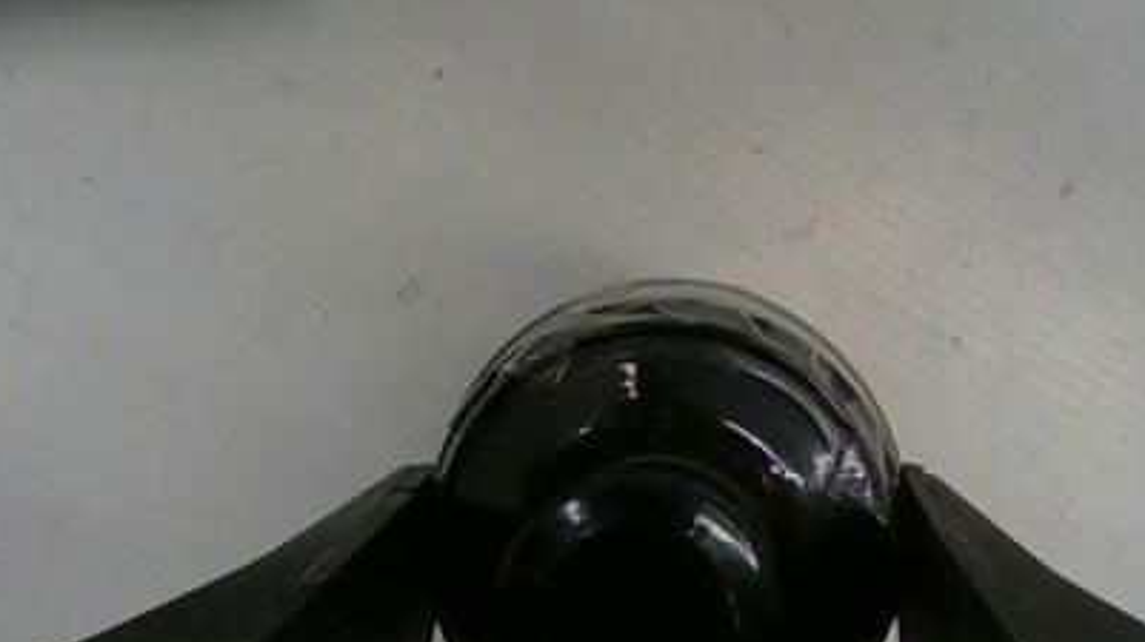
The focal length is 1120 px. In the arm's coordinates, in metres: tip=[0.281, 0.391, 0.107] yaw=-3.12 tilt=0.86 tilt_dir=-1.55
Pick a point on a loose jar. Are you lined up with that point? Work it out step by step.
Loose jar: at (661, 560)
Spot straight below the gripper: (670, 501)
Error right in the image ≈ 0.001 m
Error up in the image ≈ -0.001 m
Image right, in the arm's axes = (cos(yaw), sin(yaw)) = (cos(-3.12), sin(-3.12)) = (-1.000, -0.022)
Image up, in the arm's axes = (-sin(yaw), cos(yaw)) = (0.022, -1.000)
Move = error right × image right + error up × image up = 0.001 × (-1.000, -0.022) + (-0.001) × (0.022, -1.000) = (-0.001, 0.001) m
Target = tip + move = (0.281, 0.391) + (-0.001, 0.001) = (0.280, 0.392) m
Length of the move = √((-0.001)² + 0.001²) = 0.001 m
Lined up (within 0.02 m)? 0.001 < 0.02, so yes
